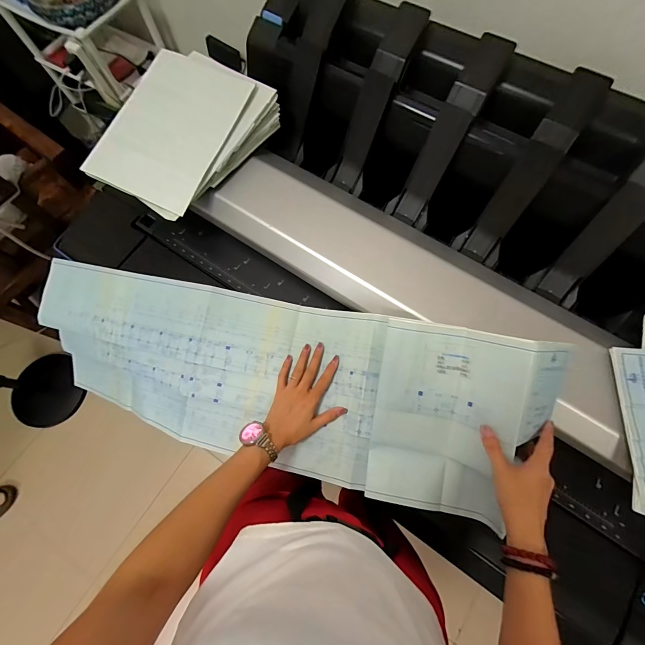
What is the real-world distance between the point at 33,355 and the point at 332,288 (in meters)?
1.925

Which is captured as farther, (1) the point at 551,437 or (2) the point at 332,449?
(2) the point at 332,449

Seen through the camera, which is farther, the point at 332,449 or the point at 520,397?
the point at 332,449

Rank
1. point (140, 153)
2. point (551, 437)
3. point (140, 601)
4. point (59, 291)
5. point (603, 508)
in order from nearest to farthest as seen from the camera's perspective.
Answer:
point (140, 601) < point (551, 437) < point (603, 508) < point (140, 153) < point (59, 291)

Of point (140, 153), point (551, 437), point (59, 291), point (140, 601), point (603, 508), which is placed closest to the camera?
point (140, 601)

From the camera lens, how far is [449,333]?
1.706 ft

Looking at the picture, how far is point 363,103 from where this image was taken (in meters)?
0.637

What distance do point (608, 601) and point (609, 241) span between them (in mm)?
557

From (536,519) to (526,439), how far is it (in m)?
0.101

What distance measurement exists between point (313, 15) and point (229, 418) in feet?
2.504

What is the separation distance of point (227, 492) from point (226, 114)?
0.647 meters

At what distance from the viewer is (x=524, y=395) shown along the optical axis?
0.441 meters

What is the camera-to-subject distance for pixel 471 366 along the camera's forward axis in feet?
1.672

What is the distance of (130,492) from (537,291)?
1.874 meters

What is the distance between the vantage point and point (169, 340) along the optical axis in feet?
2.098

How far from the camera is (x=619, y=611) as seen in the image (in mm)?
479

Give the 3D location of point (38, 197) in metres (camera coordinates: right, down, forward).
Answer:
(-0.912, -0.402, 1.059)

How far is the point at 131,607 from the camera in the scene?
0.303 meters

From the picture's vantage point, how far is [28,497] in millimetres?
1531

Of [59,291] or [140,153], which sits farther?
[59,291]

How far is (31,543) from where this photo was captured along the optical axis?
4.952ft

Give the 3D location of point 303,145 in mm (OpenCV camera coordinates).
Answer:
(-42, -392, 729)

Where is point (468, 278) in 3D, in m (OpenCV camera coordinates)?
(0.242, -0.073, 0.547)
